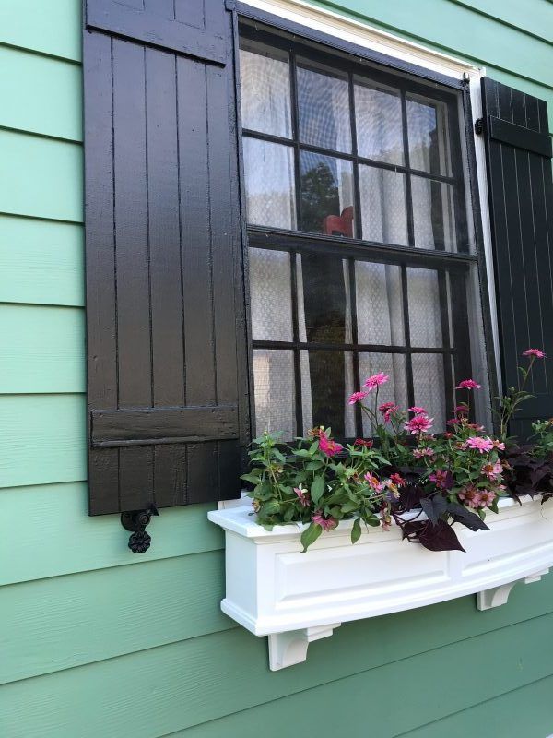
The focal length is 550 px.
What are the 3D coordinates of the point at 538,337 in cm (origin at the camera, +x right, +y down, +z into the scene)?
(91, -11, 193)

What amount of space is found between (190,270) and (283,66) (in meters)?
0.76

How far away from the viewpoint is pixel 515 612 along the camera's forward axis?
1879 millimetres

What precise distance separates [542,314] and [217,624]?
1.48 metres

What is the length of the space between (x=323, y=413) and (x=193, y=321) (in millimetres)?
487

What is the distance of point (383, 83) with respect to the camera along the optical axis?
181 centimetres

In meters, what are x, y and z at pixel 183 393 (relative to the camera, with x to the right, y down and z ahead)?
(-0.22, 0.06, 1.29)

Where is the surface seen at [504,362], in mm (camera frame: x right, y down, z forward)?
(751, -23, 1821)

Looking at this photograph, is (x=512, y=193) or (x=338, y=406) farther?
(x=512, y=193)

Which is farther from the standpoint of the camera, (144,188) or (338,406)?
(338,406)

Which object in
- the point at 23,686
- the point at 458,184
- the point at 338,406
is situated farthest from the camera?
the point at 458,184

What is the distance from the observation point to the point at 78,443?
1202mm

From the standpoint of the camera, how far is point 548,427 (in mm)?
1862

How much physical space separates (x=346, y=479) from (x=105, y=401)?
21.4 inches

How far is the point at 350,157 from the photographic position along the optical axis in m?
1.74

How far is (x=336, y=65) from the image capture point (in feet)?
5.65

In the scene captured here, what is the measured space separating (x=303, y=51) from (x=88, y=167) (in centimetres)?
83

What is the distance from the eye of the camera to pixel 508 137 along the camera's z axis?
6.33ft

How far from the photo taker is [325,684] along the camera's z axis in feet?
4.78

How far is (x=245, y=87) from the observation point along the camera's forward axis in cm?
157

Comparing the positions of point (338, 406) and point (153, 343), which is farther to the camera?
point (338, 406)

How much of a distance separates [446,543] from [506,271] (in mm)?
1013

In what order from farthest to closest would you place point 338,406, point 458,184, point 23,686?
1. point 458,184
2. point 338,406
3. point 23,686
